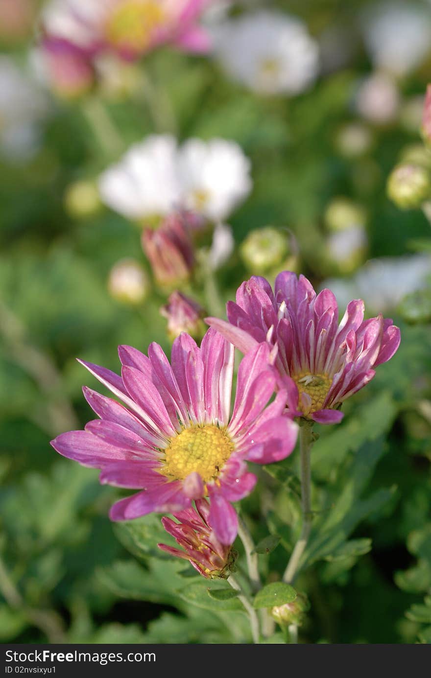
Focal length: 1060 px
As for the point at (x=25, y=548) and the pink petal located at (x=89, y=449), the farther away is the point at (x=25, y=548).
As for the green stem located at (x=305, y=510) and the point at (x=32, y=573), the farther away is the point at (x=32, y=573).
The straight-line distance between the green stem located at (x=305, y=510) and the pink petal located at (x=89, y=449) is 2 inches.
